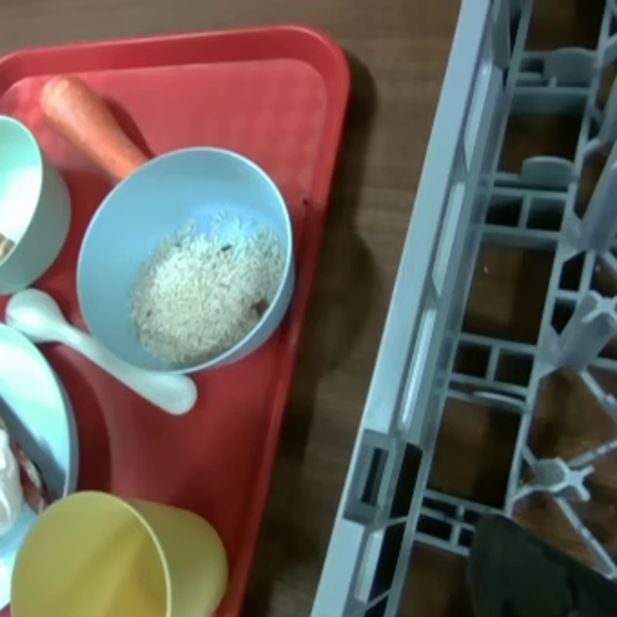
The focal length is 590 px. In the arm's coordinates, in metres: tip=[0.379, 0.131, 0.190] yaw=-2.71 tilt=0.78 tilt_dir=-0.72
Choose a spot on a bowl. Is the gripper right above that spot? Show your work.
Bowl: at (4, 191)
Spot straight below the gripper: (343, 516)
Gap right in the image ≈ -0.250 m
Gap up in the image ≈ 0.209 m
Image right, in the arm's axes = (cos(yaw), sin(yaw)) = (cos(-2.71), sin(-2.71)) = (-0.908, -0.418)
Image up, in the arm's axes = (-sin(yaw), cos(yaw)) = (0.418, -0.908)
Move = gap right * image right + gap up * image up = -0.250 * (-0.908, -0.418) + 0.209 * (0.418, -0.908) = (0.314, -0.085) m
Goal = tip + move = (0.379, 0.131) + (0.314, -0.085) = (0.693, 0.046) m
Distance to move = sqrt(0.314^2 + (-0.085)^2) = 0.325 m
Lined up (within 0.02 m)? 0.325 >= 0.02, so no
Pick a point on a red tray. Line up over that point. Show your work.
Red tray: at (242, 89)
Spot straight below the gripper: (343, 516)
Gap right in the image ≈ -0.071 m
Gap up in the image ≈ 0.244 m
Image right, in the arm's axes = (cos(yaw), sin(yaw)) = (cos(-2.71), sin(-2.71)) = (-0.908, -0.418)
Image up, in the arm's axes = (-sin(yaw), cos(yaw)) = (0.418, -0.908)
Move = gap right * image right + gap up * image up = -0.071 * (-0.908, -0.418) + 0.244 * (0.418, -0.908) = (0.166, -0.192) m
Goal = tip + move = (0.379, 0.131) + (0.166, -0.192) = (0.545, -0.061) m
Distance to move = sqrt(0.166^2 + (-0.192)^2) = 0.254 m
Lined up before moving (within 0.02 m)? 0.254 >= 0.02, so no
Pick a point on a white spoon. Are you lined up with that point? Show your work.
White spoon: at (37, 318)
Spot straight below the gripper: (343, 516)
Gap right in the image ≈ -0.204 m
Gap up in the image ≈ 0.108 m
Image right, in the arm's axes = (cos(yaw), sin(yaw)) = (cos(-2.71), sin(-2.71)) = (-0.908, -0.418)
Image up, in the arm's axes = (-sin(yaw), cos(yaw)) = (0.418, -0.908)
Move = gap right * image right + gap up * image up = -0.204 * (-0.908, -0.418) + 0.108 * (0.418, -0.908) = (0.230, -0.013) m
Goal = tip + move = (0.379, 0.131) + (0.230, -0.013) = (0.609, 0.118) m
Distance to move = sqrt(0.230^2 + (-0.013)^2) = 0.230 m
Lined up (within 0.02 m)? 0.230 >= 0.02, so no
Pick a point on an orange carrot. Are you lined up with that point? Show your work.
Orange carrot: at (80, 118)
Spot straight below the gripper: (343, 516)
Gap right in the image ≈ -0.168 m
Gap up in the image ≈ 0.230 m
Image right, in the arm's axes = (cos(yaw), sin(yaw)) = (cos(-2.71), sin(-2.71)) = (-0.908, -0.418)
Image up, in the arm's axes = (-sin(yaw), cos(yaw)) = (0.418, -0.908)
Move = gap right * image right + gap up * image up = -0.168 * (-0.908, -0.418) + 0.230 * (0.418, -0.908) = (0.249, -0.139) m
Goal = tip + move = (0.379, 0.131) + (0.249, -0.139) = (0.628, -0.008) m
Distance to move = sqrt(0.249^2 + (-0.139)^2) = 0.285 m
Lined up (within 0.02 m)? 0.285 >= 0.02, so no
